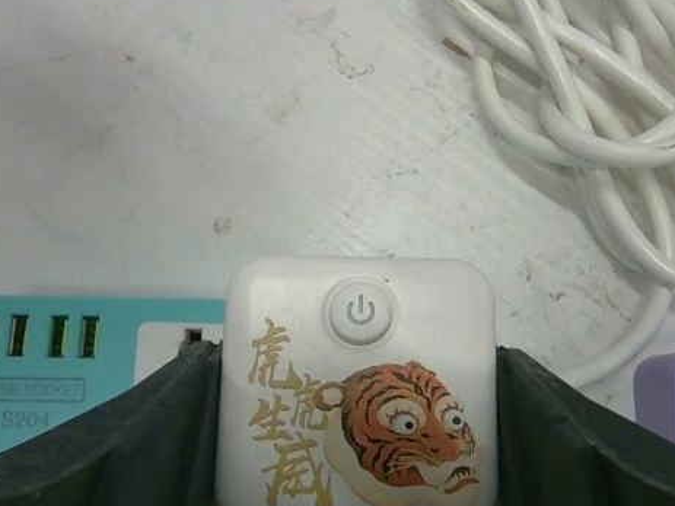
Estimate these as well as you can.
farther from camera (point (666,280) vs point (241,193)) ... point (241,193)
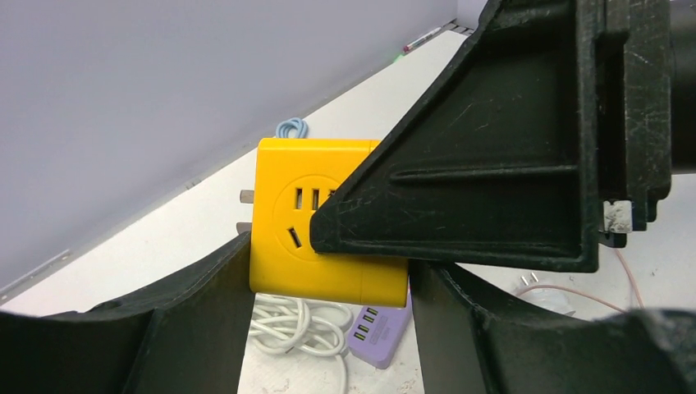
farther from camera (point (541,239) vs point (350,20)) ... point (350,20)
